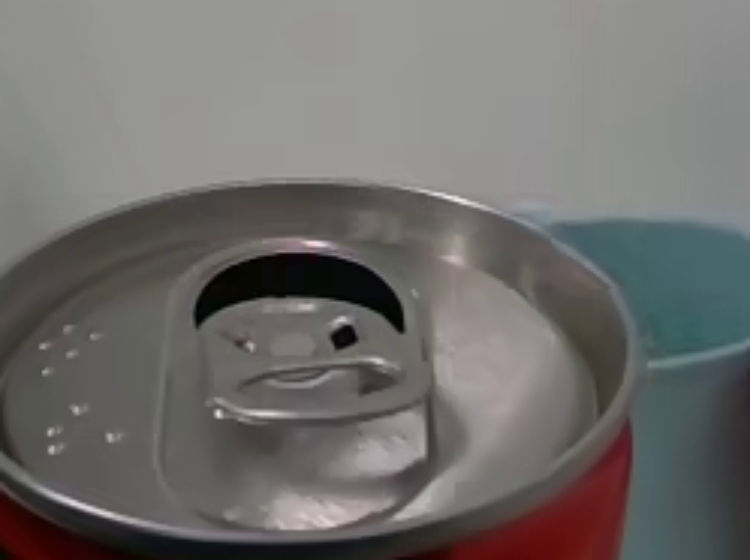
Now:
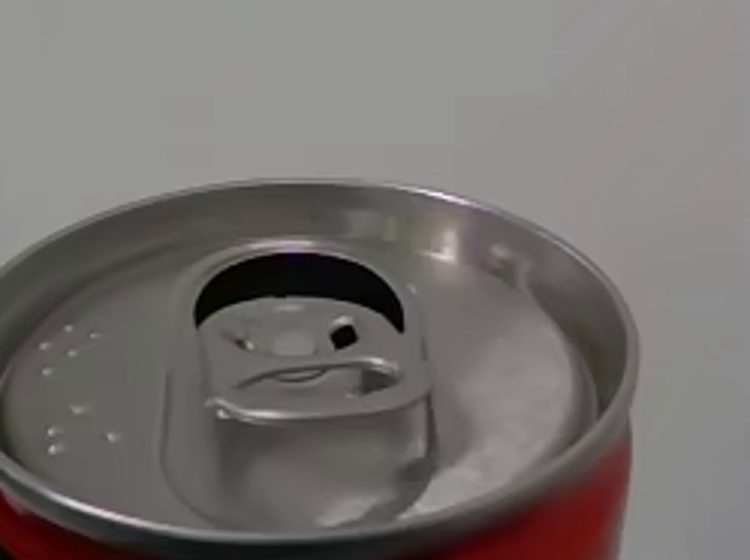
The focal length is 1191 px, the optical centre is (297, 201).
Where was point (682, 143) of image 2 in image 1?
out of view
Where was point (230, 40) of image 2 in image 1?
out of view
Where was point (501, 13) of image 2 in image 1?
out of view
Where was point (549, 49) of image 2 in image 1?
out of view
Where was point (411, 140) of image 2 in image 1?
out of view
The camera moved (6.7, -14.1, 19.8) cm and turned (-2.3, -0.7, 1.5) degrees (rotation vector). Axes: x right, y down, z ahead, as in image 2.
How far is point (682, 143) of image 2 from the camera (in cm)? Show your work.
Match in image 1: out of view, so can't triangulate
Depth ≈ 28.0 cm
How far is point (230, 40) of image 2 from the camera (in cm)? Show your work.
Match in image 1: out of view, so can't triangulate
Depth ≈ 43.6 cm
